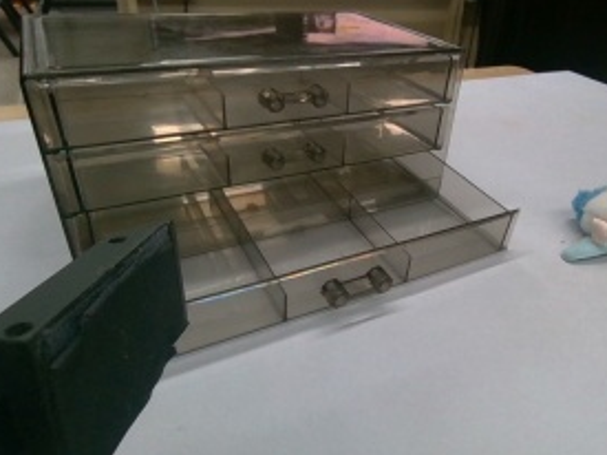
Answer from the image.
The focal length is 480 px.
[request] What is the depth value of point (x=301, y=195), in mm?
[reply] 297
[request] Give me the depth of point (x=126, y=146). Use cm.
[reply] 24.1
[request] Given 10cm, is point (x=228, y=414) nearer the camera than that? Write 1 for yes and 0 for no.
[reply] 0
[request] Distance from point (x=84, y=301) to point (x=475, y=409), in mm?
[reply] 172
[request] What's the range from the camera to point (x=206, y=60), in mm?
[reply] 239
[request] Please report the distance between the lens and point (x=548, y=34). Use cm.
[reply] 120.8
